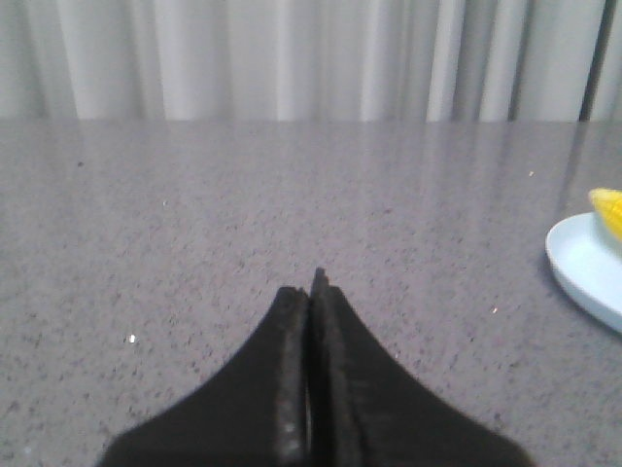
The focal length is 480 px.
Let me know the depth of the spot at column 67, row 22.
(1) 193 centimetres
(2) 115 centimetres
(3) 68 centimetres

(3)

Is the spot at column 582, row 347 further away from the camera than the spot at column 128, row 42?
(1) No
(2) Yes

(1)

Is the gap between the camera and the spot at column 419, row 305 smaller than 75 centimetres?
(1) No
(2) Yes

(2)

